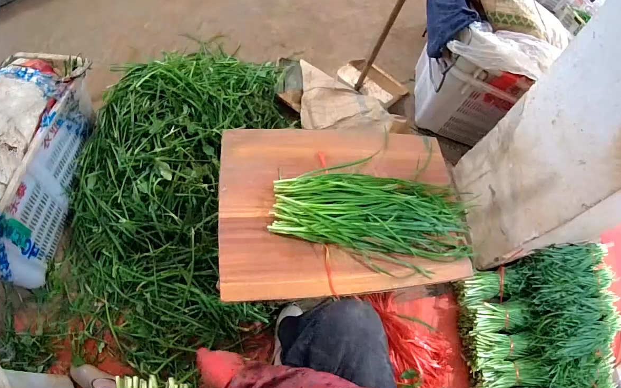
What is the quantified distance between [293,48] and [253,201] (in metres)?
0.964

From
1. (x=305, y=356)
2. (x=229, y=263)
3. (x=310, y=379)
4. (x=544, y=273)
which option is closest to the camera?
(x=310, y=379)

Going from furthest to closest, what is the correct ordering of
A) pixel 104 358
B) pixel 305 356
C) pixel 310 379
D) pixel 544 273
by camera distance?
pixel 544 273, pixel 104 358, pixel 305 356, pixel 310 379

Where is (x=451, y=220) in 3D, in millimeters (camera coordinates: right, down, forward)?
(321, 62, 687)

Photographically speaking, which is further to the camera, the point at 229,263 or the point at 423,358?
the point at 423,358

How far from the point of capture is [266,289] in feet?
1.946

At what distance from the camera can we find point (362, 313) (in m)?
0.449

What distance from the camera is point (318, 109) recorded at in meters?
1.095

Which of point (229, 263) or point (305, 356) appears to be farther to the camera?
point (229, 263)

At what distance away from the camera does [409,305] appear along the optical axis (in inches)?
35.51

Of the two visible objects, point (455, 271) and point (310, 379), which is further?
point (455, 271)

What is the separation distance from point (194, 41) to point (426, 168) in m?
1.117

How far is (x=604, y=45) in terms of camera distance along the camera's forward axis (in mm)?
449

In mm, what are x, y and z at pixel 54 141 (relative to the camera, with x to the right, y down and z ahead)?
(-720, -147, 684)

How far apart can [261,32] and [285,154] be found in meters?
0.952

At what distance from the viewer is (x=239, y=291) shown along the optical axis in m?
0.578

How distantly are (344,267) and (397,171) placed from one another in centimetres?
26.4

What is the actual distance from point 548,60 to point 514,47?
4.57 inches

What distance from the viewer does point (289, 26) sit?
1.410 meters

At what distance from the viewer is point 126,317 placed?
2.440 feet

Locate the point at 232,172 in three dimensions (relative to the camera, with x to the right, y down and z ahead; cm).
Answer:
(-16.5, -4.6, 67.4)

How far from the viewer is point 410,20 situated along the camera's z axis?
68.92 inches

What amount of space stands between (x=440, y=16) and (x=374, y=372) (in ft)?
3.420
